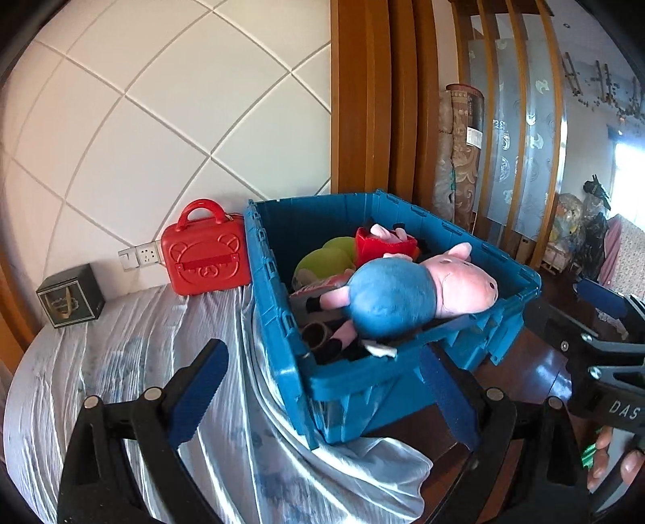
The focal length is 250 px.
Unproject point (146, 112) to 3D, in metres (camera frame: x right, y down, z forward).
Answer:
(-0.557, -0.512, 0.523)

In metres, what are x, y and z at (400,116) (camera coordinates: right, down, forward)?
(0.299, -0.585, 0.765)

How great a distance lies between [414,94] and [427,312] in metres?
0.92

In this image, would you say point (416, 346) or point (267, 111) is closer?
point (416, 346)

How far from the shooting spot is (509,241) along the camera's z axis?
3.502 ft

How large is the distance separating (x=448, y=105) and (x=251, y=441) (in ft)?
4.65

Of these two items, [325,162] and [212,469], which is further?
[325,162]

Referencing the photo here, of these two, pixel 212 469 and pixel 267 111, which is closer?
pixel 212 469

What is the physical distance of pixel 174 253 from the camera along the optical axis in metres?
0.65

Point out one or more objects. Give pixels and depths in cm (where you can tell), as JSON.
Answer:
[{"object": "blue plastic crate", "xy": [290, 315], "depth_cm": 22.7}, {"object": "red bear-face case", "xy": [205, 252], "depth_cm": 68.3}, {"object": "blue shirt", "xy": [402, 298], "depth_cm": 23.2}, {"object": "dark box", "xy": [70, 296]}]

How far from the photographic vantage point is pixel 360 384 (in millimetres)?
195

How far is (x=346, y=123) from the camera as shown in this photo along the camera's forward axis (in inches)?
29.16

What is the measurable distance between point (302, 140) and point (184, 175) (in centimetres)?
43.4

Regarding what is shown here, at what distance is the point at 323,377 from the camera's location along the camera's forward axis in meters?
0.18

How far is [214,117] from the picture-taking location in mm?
642

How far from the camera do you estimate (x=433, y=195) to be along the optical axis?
1.02 meters

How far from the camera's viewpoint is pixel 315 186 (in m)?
0.92

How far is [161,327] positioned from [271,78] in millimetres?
883
